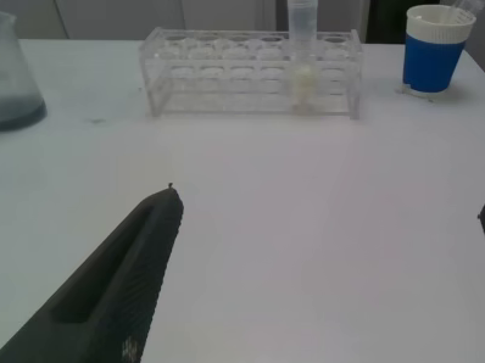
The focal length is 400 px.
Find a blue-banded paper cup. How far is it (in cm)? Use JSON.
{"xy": [440, 24], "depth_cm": 43.3}
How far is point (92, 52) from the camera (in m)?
0.587
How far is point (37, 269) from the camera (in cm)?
28.6
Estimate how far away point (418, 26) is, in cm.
44.5
